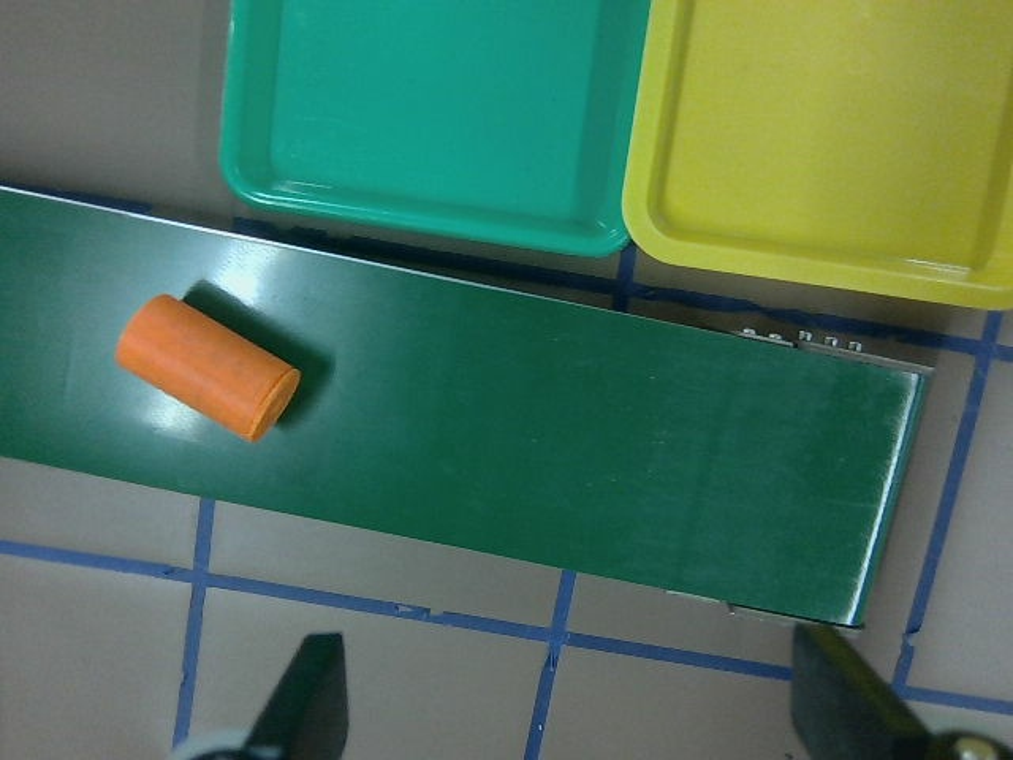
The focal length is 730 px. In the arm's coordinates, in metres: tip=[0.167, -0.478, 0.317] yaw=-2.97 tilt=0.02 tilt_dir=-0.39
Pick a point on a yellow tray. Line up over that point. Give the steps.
Yellow tray: at (820, 143)
Going straight down, the gripper lands at: (540, 447)
Offset right in the picture ≈ 0.178 m
Offset up in the picture ≈ 0.178 m
Picture right, in the arm's axes = (cos(yaw), sin(yaw)) = (cos(-2.97), sin(-2.97)) = (-0.985, -0.171)
Picture up, in the arm's axes = (-sin(yaw), cos(yaw)) = (0.171, -0.985)
Move = offset right × picture right + offset up × picture up = 0.178 × (-0.985, -0.171) + 0.178 × (0.171, -0.985) = (-0.145, -0.206) m
New position = tip + move = (0.167, -0.478) + (-0.145, -0.206) = (0.022, -0.684) m
Distance to move = √((-0.145)² + (-0.206)²) = 0.252 m
Lined up to begin with (within 0.02 m)? 0.252 ≥ 0.02, so no
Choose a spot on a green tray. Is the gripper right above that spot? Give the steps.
Green tray: at (440, 117)
Going straight down, the gripper lands at: (540, 447)
Offset right in the picture ≈ -0.057 m
Offset up in the picture ≈ 0.197 m
Picture right, in the arm's axes = (cos(yaw), sin(yaw)) = (cos(-2.97), sin(-2.97)) = (-0.985, -0.171)
Picture up, in the arm's axes = (-sin(yaw), cos(yaw)) = (0.171, -0.985)
Move = offset right × picture right + offset up × picture up = -0.057 × (-0.985, -0.171) + 0.197 × (0.171, -0.985) = (0.090, -0.184) m
New position = tip + move = (0.167, -0.478) + (0.090, -0.184) = (0.257, -0.662) m
Distance to move = √(0.090² + (-0.184)²) = 0.205 m
Lined up (within 0.02 m)? 0.205 ≥ 0.02, so no
